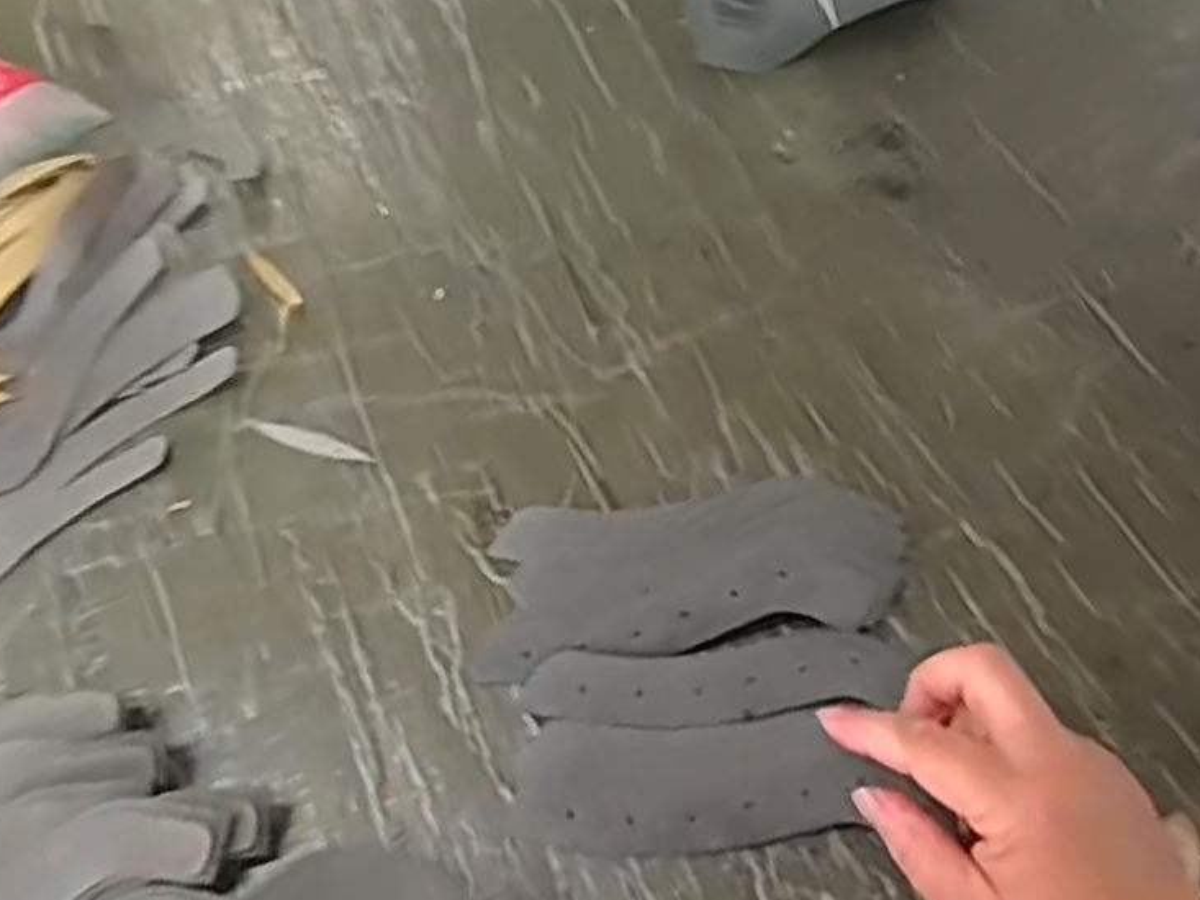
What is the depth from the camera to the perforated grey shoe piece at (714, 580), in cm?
46.4
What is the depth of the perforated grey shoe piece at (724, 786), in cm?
41.2
